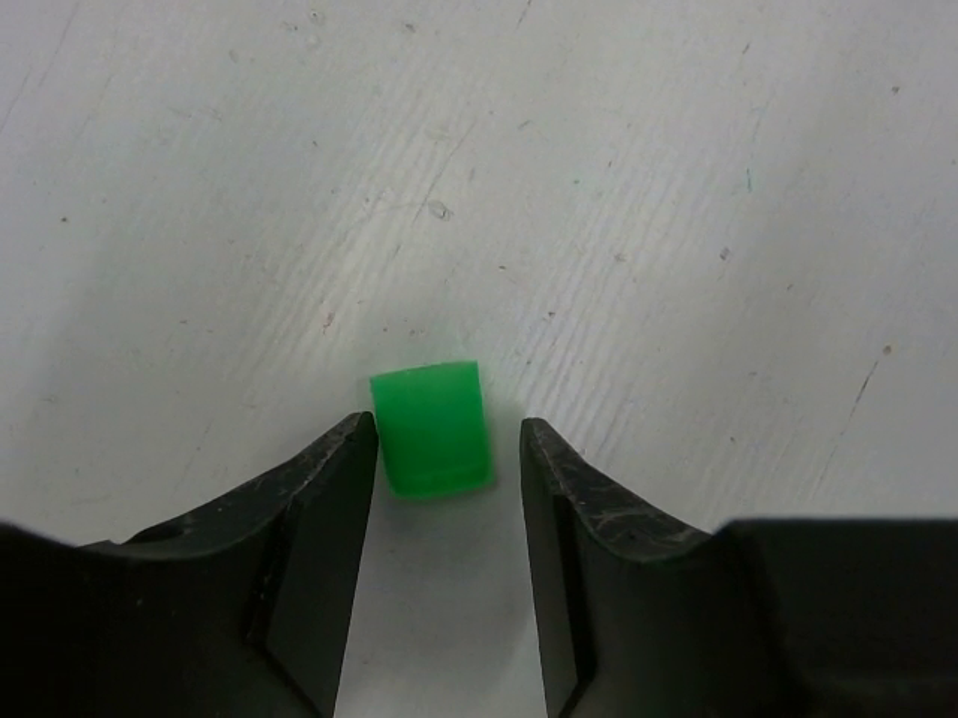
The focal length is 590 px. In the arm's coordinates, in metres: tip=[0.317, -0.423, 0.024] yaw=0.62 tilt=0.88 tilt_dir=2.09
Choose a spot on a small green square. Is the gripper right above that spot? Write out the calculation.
Small green square: pixel (430, 419)
Going straight down, the gripper lands at: (446, 430)
Error right in the image ≈ -0.004 m
Error up in the image ≈ 0.004 m
Image right, in the arm's axes = (cos(yaw), sin(yaw)) = (cos(0.62), sin(0.62)) = (0.814, 0.581)
Image up, in the arm's axes = (-sin(yaw), cos(yaw)) = (-0.581, 0.814)
Move = error right × image right + error up × image up = -0.004 × (0.814, 0.581) + 0.004 × (-0.581, 0.814) = (-0.006, 0.001) m
New position = tip + move = (0.317, -0.423) + (-0.006, 0.001) = (0.311, -0.422) m
Length of the move = √((-0.006)² + 0.001²) = 0.006 m
Lined up (within 0.02 m)? 0.006 < 0.02, so yes
